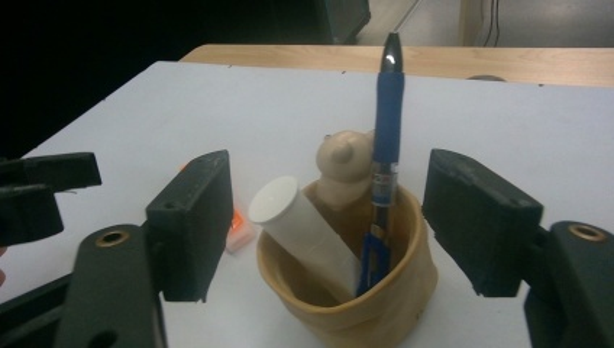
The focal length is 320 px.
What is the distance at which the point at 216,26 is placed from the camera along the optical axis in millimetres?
1280

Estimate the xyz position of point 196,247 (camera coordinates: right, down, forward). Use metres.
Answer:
(-0.026, 0.017, 0.074)

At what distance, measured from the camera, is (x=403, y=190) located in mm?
145

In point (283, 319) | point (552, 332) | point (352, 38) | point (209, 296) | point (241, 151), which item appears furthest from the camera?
point (352, 38)

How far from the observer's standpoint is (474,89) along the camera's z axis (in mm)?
304

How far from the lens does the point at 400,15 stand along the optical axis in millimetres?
2023

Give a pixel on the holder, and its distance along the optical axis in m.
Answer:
(374, 322), 0.132 m

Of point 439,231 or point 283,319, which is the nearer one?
point 439,231

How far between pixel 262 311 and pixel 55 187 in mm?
160

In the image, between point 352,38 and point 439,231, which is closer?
point 439,231

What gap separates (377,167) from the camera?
141 millimetres

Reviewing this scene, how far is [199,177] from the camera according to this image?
8.4 centimetres

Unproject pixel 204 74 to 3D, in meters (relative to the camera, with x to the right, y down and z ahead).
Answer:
(-0.161, -0.157, 0.499)

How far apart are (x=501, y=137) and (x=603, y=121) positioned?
7.1 centimetres

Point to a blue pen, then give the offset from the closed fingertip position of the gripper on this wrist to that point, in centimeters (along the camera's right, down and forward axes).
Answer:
(384, 174), offset (2.6, -0.6, 2.9)

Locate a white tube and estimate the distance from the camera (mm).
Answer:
(307, 229), 139 mm

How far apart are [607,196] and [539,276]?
19.3cm

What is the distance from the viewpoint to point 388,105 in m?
0.133

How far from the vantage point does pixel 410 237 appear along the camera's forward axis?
146 millimetres

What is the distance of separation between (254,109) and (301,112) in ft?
0.222
